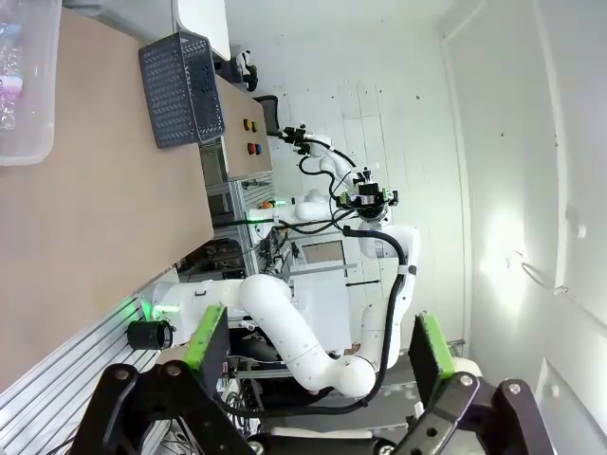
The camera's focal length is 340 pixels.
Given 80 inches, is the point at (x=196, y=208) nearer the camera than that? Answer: yes
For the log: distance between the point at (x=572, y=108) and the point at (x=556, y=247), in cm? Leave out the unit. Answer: 90.9
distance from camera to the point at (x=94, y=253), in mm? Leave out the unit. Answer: 556
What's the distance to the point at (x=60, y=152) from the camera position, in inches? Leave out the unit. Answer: 18.8
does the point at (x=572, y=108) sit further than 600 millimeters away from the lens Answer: yes
